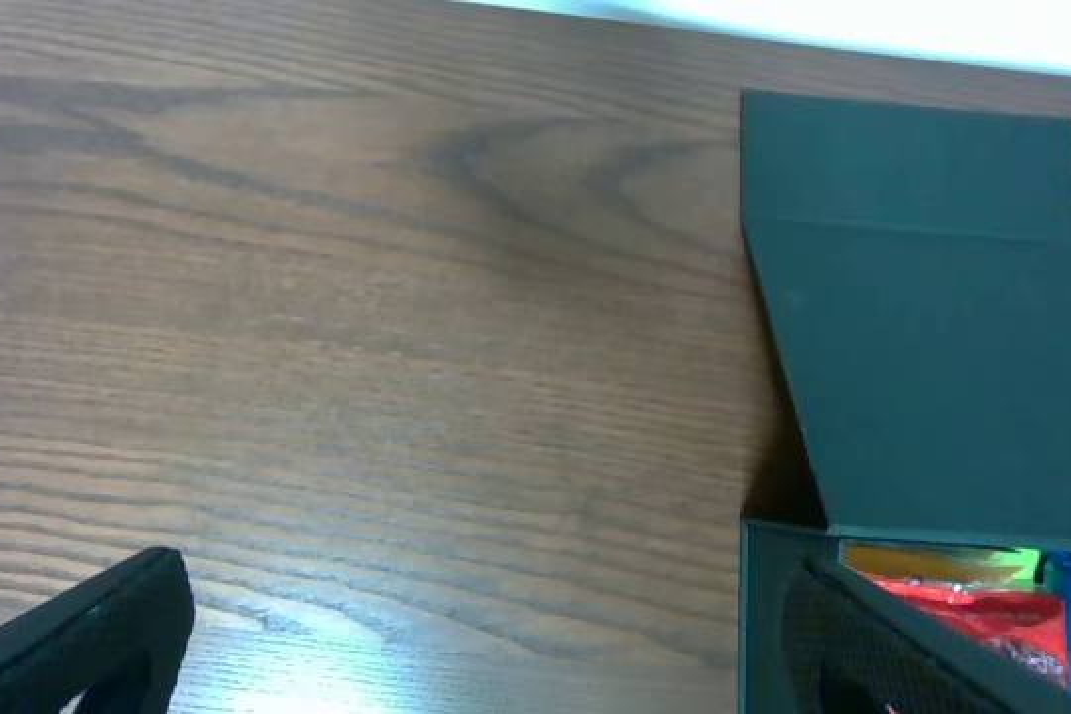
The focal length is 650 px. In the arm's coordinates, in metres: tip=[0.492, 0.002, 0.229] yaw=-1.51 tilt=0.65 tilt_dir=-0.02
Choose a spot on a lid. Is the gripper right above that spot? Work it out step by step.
Lid: pixel (933, 278)
Where the gripper would land: (451, 512)
Error right in the picture ≈ 0.255 m
Error up in the picture ≈ 0.124 m
Picture right, in the arm's axes = (cos(yaw), sin(yaw)) = (cos(-1.51), sin(-1.51)) = (0.061, -0.998)
Picture up, in the arm's axes = (-sin(yaw), cos(yaw)) = (0.998, 0.061)
Move = error right · picture right + error up · picture up = 0.255 · (0.061, -0.998) + 0.124 · (0.998, 0.061) = (0.139, -0.247) m
Target = tip + move = (0.492, 0.002) + (0.139, -0.247) = (0.631, -0.245) m
Length of the move = √(0.139² + (-0.247)²) = 0.283 m
Lined up (within 0.02 m)? 0.283 ≥ 0.02, so no
